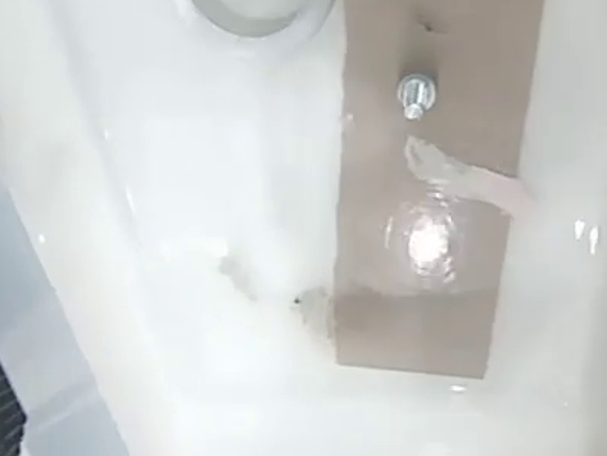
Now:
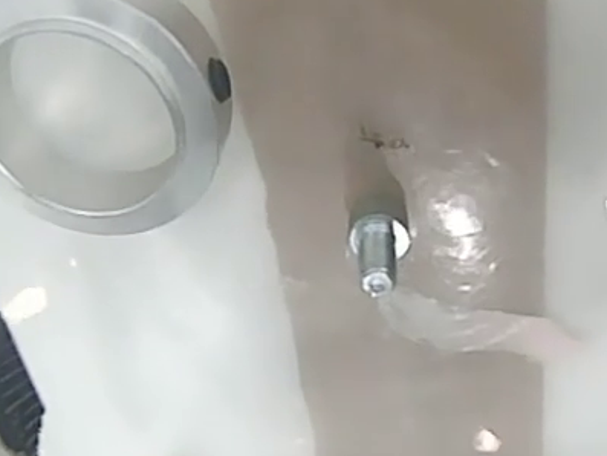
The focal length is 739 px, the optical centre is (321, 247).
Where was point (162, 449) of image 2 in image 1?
[224, 245]
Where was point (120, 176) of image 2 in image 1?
[255, 21]
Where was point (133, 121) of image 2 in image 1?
out of view
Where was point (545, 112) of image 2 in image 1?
[539, 26]
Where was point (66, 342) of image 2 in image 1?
[178, 145]
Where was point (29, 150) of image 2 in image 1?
out of view
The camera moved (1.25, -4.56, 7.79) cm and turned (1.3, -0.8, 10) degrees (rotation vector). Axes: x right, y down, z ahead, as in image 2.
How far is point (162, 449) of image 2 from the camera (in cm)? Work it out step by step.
Same point in image 1: (224, 245)
Lens distortion: small
Corrected for the turn = (224, 245) rotated by (-1.3, 0.8, -10) degrees = (237, 278)
Disparity in y = 278 - 449 = -171 px
Pixels from centre = 278 - 247 = 31 px
Depth = (focal length * move down - pixels from centre * move ahead) / disparity = (739 * (-4.56) - 31 * 7.79) / (-171) = (-3369.84 - 241.49) / (-171) = -3611.33 / (-171) = 21.1 cm
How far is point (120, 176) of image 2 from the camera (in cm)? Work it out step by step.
Same point in image 1: (255, 21)
Lens distortion: small
Corrected for the turn = (255, 21) rotated by (-1.3, 0.8, -10) degrees = (229, 53)
Disparity in y = 53 - 176 = -123 px
Pixels from centre = 53 - 247 = -194 px
Depth = (focal length * move down - pixels from centre * move ahead) / disparity = (739 * (-4.56) - (-194) * 7.79) / (-123) = (-3369.84 - (-1511.26)) / (-123) = -1858.58 / (-123) = 15.1 cm
